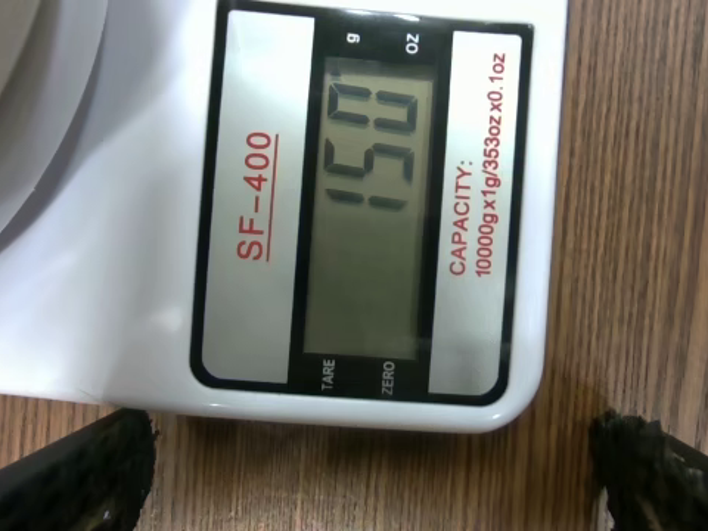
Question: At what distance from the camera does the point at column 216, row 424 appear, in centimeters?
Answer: 10.8 cm

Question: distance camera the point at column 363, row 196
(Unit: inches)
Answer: 3.3 in

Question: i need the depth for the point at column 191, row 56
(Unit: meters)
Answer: 0.086 m

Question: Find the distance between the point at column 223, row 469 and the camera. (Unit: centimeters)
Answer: 10.8 cm

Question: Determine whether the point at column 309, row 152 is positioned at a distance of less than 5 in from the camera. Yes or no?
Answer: yes

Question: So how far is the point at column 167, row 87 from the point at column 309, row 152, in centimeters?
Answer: 2.7 cm

